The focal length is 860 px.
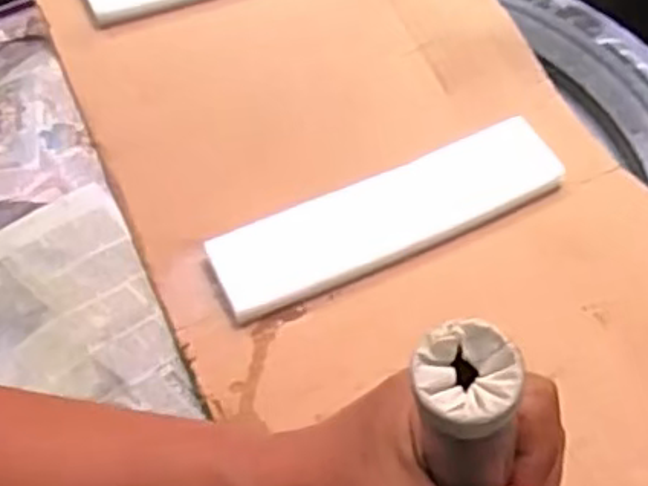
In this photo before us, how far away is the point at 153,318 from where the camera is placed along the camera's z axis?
64.5 cm

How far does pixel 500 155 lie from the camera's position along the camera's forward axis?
2.323ft

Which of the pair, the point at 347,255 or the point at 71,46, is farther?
the point at 71,46

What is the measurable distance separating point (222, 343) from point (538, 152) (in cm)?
30.3

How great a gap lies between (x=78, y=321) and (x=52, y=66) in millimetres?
251

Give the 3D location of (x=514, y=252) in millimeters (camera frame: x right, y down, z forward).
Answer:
(149, 8, 663)

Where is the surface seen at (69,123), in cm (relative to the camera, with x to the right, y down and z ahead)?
(-20.8, -9.9, 72.3)

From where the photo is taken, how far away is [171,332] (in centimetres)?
64.2

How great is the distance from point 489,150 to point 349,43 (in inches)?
6.96

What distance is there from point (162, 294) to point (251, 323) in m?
0.073

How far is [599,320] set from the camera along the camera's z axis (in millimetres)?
622

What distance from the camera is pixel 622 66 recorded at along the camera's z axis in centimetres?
75.6

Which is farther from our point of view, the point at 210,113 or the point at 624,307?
the point at 210,113

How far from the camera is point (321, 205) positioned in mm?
681

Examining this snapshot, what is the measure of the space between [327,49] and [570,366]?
367 mm

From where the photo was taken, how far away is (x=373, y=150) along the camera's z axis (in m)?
0.770

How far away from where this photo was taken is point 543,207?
0.693m

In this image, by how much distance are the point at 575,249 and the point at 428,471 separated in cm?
39.8

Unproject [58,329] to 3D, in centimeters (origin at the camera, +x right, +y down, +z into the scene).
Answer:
(-18.2, 5.9, 61.4)

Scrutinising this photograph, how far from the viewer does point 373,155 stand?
76.9 centimetres
